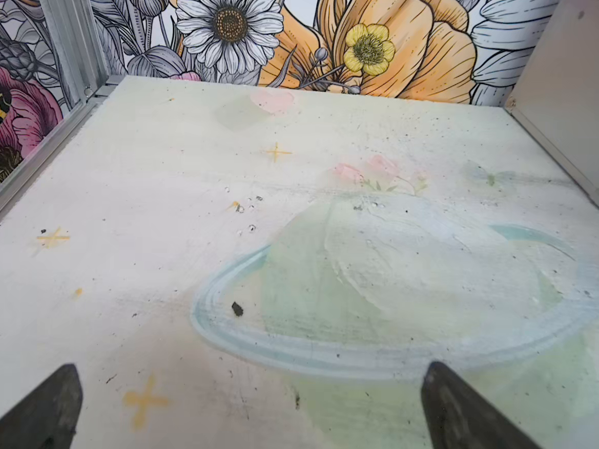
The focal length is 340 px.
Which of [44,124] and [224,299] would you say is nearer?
[224,299]

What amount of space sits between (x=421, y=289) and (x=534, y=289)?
2.93 inches

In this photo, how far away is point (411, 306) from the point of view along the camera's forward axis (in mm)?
231

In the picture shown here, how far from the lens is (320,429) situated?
7.04 inches

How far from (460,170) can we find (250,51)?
26.1 cm

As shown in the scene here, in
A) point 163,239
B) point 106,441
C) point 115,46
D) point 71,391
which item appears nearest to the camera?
point 71,391

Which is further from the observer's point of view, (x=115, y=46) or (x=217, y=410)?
(x=115, y=46)

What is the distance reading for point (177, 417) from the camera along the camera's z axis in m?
0.171

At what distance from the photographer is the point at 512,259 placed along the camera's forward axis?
0.876 feet

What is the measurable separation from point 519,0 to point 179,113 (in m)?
0.366

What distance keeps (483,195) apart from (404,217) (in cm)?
7.9

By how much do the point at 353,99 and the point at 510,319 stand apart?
268mm

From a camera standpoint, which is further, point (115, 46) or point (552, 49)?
point (115, 46)

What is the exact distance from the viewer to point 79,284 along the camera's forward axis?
0.686 ft

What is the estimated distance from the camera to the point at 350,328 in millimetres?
215

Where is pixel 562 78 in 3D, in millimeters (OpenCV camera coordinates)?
(236, -127, 338)

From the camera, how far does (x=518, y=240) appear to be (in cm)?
28.0

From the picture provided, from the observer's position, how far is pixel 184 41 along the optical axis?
38.8 centimetres

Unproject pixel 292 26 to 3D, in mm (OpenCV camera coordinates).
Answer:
(-10, -213, 378)

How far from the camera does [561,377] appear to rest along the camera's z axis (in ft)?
0.705

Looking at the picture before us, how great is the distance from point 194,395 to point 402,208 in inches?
7.82

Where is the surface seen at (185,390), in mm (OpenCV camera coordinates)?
(-60, 79, 179)

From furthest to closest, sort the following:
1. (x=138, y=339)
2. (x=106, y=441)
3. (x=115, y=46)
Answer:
(x=115, y=46), (x=138, y=339), (x=106, y=441)
